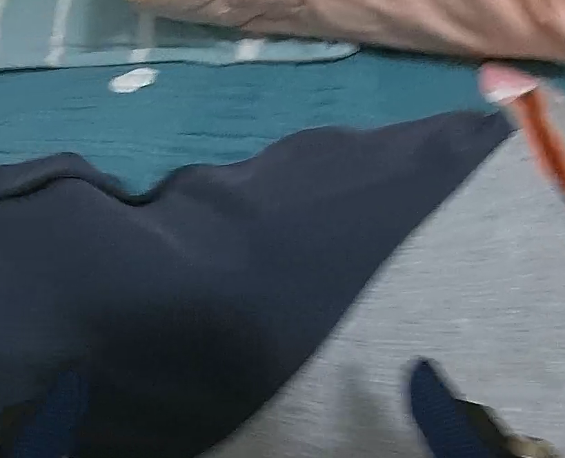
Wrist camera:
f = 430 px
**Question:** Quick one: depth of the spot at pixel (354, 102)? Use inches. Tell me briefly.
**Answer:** 10.5 inches from the camera.

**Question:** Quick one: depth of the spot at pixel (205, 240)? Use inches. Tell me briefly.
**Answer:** 8.0 inches from the camera.

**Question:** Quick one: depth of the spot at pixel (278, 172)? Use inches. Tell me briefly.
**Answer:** 9.0 inches from the camera.

